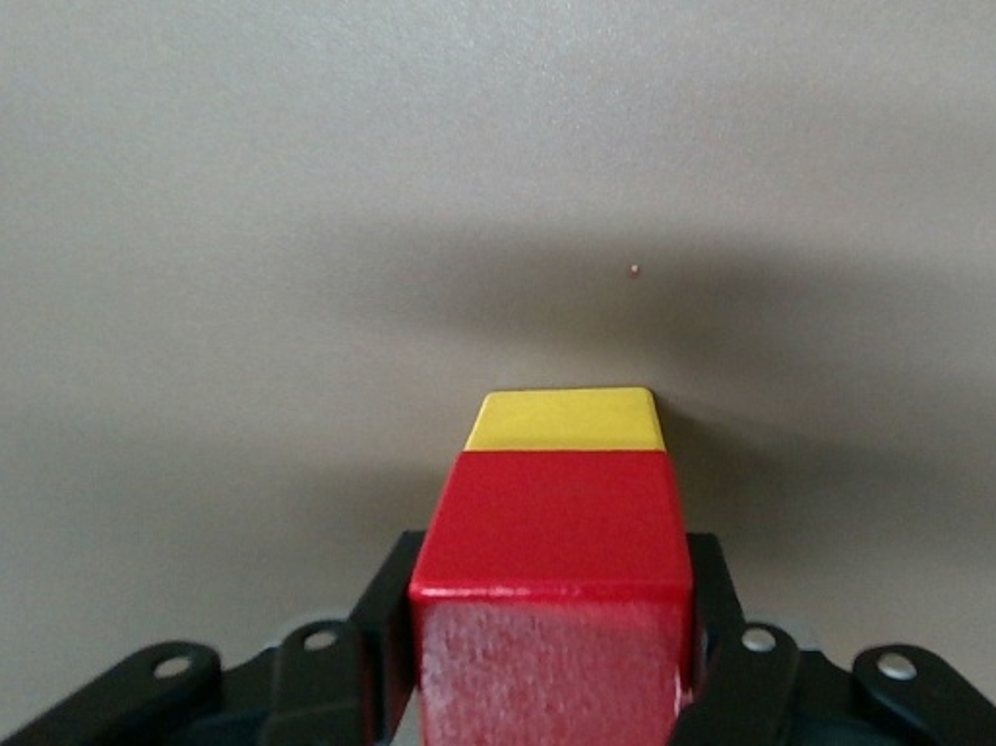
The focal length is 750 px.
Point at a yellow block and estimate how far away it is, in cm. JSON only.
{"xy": [588, 417], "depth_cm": 20.0}
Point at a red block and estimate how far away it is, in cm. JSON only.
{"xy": [553, 580], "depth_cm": 12.8}
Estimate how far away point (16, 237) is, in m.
0.212
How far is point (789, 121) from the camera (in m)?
0.211
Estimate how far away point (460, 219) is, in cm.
21.4
